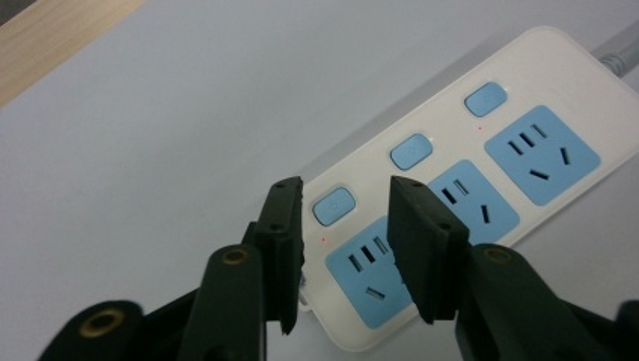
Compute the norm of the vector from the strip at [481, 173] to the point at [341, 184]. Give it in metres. 0.060 m
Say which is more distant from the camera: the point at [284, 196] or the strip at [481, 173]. the strip at [481, 173]
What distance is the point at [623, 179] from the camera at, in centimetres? 16.2 cm
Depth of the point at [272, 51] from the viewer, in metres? 0.204 m
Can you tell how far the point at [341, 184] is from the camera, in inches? 5.8 in
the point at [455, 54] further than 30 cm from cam no
